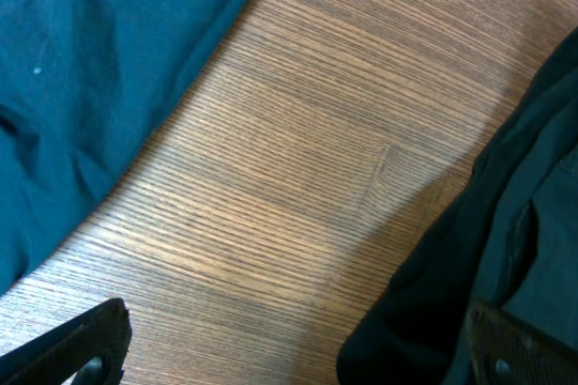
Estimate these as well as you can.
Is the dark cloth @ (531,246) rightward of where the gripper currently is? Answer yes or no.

yes

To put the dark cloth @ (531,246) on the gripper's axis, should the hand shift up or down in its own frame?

down

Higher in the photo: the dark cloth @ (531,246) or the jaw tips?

the dark cloth @ (531,246)

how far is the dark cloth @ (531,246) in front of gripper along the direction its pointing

about 8.9cm

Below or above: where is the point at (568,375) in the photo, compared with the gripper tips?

below

